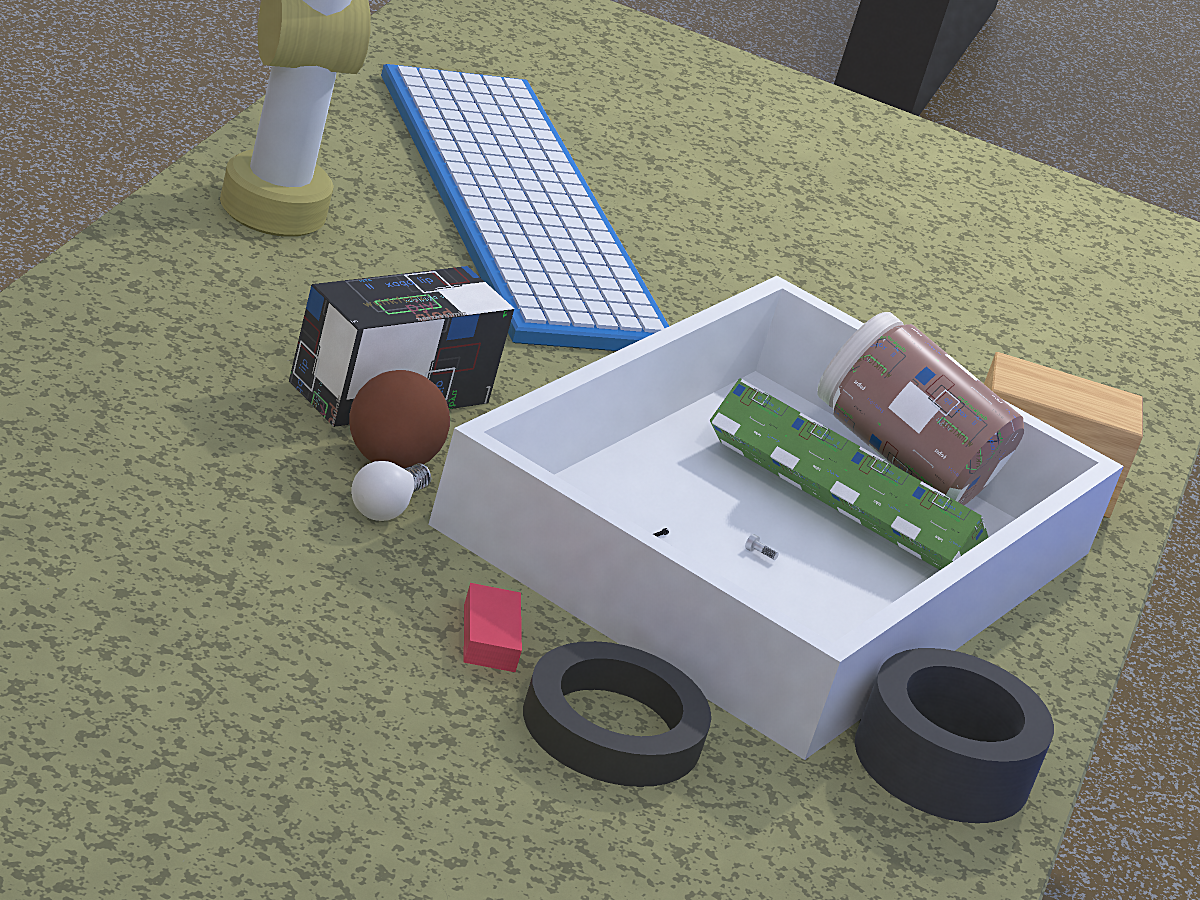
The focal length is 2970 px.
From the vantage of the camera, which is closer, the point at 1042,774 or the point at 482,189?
the point at 1042,774

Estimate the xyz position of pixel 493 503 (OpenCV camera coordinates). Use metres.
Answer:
(-0.068, 0.034, 1.900)

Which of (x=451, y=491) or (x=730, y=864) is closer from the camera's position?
(x=730, y=864)

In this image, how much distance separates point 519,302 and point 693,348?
154mm

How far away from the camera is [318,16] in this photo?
7.050 ft

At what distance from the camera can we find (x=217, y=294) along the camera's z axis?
212.5 centimetres

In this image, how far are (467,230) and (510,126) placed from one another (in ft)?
0.67

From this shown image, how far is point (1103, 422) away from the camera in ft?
7.04

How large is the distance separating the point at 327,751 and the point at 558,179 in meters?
0.81

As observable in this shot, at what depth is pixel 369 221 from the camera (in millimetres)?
2283

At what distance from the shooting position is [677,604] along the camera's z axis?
183.9 centimetres

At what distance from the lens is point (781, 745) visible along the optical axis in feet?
5.99

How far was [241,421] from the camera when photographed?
1.99 metres

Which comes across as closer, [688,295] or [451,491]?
[451,491]

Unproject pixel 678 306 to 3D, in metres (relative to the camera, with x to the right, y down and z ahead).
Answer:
(0.061, -0.111, 2.295)

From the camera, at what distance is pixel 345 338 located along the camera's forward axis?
78.11 inches

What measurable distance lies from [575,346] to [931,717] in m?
0.46
